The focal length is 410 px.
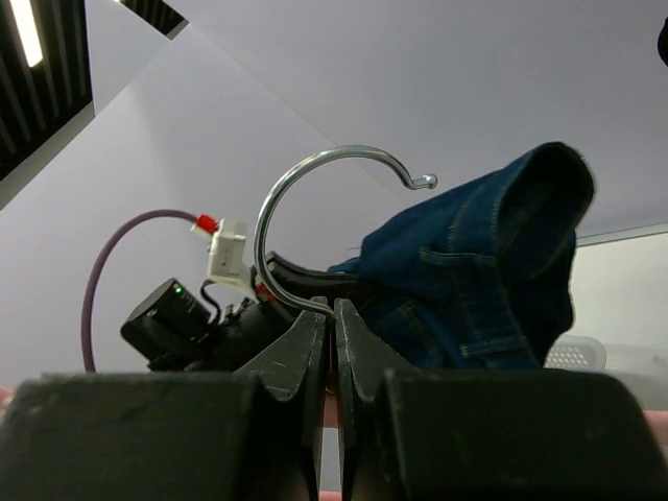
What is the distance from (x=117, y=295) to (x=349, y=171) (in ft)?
1.982

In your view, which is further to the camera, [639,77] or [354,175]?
[354,175]

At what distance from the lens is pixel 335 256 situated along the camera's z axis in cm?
99.7

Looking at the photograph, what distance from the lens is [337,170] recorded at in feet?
3.398

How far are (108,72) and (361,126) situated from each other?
2.546ft

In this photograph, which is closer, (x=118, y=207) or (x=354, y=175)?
(x=118, y=207)

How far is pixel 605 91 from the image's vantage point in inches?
24.86

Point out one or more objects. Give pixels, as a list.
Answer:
- purple cable [136, 219]
- shiny smooth metal hook [260, 224]

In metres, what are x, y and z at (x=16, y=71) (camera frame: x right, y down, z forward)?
(-1.837, -1.033, 2.366)

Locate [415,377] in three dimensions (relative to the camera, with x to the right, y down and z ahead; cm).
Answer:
(0.7, 1.1, 3.5)

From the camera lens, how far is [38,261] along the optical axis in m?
0.697

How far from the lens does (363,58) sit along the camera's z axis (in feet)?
2.609

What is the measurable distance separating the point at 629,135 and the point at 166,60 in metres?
0.887

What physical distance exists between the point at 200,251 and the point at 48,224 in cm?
26.5

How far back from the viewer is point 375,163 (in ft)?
3.416

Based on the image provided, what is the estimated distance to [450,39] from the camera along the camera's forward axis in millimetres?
682

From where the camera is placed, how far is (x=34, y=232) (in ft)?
2.302

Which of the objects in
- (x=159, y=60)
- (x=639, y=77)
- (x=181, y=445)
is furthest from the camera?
(x=159, y=60)
